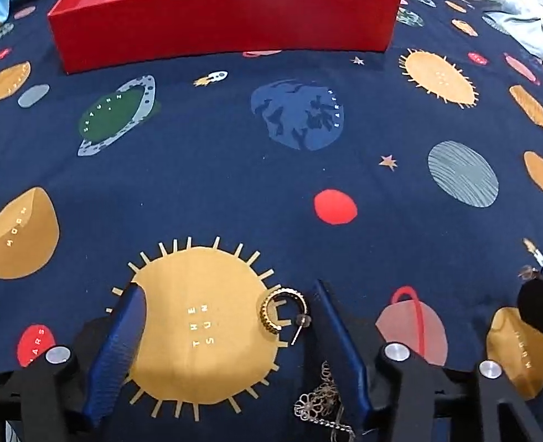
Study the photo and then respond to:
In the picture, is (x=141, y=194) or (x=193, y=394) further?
(x=141, y=194)

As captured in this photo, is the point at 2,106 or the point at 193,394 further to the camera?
the point at 2,106

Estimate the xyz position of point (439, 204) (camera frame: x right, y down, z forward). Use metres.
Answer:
(0.086, -0.007, 0.158)

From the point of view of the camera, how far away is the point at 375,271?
136mm

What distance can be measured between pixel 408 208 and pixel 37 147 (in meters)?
0.198

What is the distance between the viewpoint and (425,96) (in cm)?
20.6

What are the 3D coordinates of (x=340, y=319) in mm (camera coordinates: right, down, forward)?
(21, 29, 97)

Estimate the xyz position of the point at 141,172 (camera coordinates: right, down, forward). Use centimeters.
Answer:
(-6.0, -2.2, 15.0)

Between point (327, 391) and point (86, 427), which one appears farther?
point (327, 391)

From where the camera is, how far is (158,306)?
119 mm

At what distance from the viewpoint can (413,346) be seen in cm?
12.1

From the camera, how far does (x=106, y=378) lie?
0.074 meters

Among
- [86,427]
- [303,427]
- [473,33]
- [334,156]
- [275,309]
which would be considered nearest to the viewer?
[86,427]

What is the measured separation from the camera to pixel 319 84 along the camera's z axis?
0.648ft

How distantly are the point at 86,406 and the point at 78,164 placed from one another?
0.126 metres

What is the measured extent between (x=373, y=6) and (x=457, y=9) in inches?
10.81

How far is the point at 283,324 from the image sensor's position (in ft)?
0.399

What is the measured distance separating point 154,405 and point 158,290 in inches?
1.71

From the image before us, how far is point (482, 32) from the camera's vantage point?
1.015ft

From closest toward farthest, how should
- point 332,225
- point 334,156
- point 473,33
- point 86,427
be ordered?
point 86,427, point 332,225, point 334,156, point 473,33

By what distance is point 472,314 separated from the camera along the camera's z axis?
12.9 centimetres

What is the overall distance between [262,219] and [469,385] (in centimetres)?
10.2

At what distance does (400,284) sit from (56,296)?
0.140 metres
